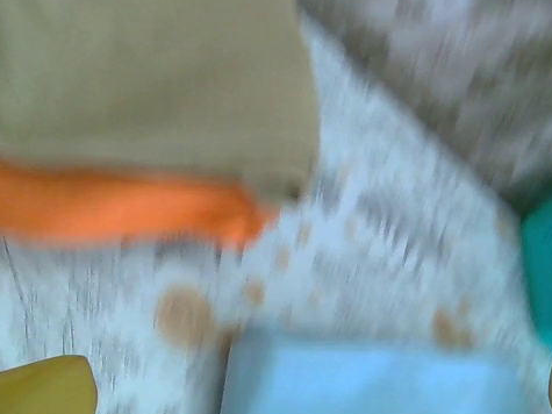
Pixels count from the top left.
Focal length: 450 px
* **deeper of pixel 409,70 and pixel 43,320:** pixel 409,70
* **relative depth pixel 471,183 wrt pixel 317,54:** 131 millimeters
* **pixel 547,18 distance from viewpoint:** 469 millimeters
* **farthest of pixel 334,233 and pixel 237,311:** pixel 334,233
